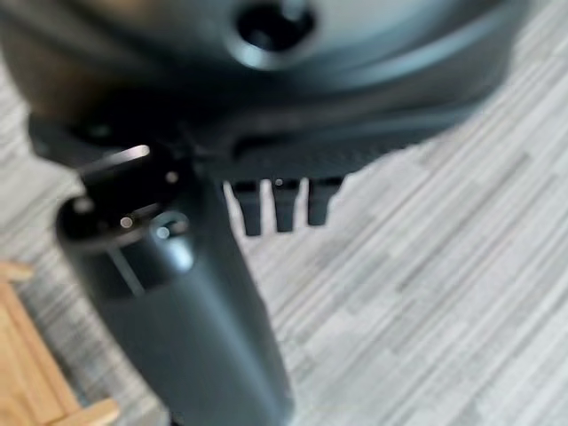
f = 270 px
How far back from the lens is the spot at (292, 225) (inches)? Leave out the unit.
5.2
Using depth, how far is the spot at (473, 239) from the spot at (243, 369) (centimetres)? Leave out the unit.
69.3
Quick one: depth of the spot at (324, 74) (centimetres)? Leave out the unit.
4.8
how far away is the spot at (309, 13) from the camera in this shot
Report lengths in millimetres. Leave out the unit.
44
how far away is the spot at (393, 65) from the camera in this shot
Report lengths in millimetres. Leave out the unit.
47
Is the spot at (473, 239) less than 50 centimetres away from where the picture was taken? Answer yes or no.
no
